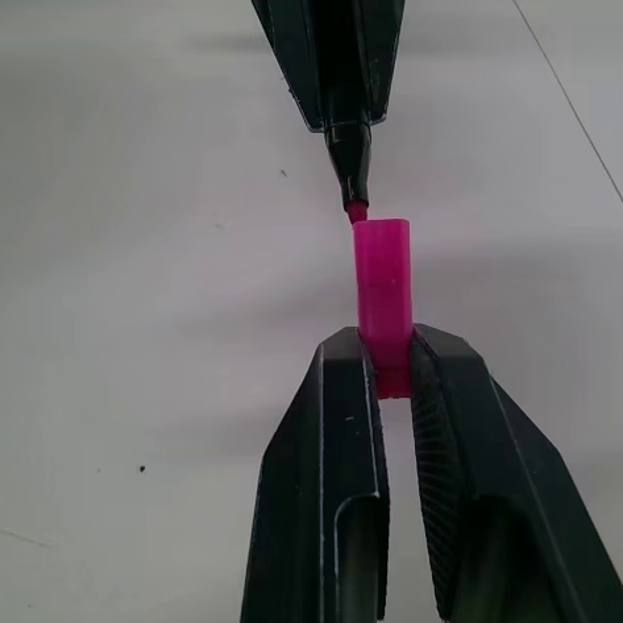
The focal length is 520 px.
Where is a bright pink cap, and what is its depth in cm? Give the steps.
Position in the image: (381, 279)
Endpoints: (380, 219), (391, 396)
Size in pixels = √((391 − 380)² + (396 − 219)²) = 177 px
True size ≈ 3.2 cm
Distance = focal length × true size / size in pixels = 520 × 3.2 / 177 = 9.4 cm
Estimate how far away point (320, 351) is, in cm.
8.5
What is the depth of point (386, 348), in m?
0.093
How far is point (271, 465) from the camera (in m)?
0.065
